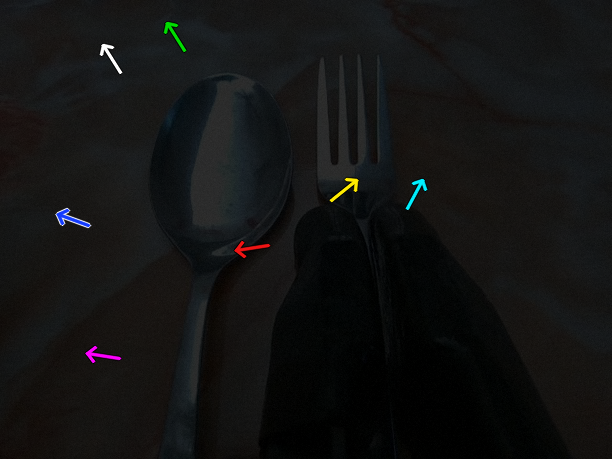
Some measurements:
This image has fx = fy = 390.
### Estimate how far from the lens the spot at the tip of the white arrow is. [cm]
roughly 16.0 centimeters

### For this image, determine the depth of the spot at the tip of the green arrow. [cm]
roughly 16.9 centimeters

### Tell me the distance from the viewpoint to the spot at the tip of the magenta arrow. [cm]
roughly 8.9 centimeters

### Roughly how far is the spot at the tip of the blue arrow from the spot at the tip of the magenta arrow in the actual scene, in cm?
roughly 4.5 centimeters

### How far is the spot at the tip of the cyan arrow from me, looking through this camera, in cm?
roughly 11.7 centimeters

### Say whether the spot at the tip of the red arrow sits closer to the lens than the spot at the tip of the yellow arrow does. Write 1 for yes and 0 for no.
1

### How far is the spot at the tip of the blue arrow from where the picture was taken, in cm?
roughly 11.1 centimeters

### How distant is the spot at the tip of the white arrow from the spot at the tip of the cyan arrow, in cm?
roughly 14.2 centimeters

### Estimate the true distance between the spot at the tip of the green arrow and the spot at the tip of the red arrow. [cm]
roughly 12.6 centimeters

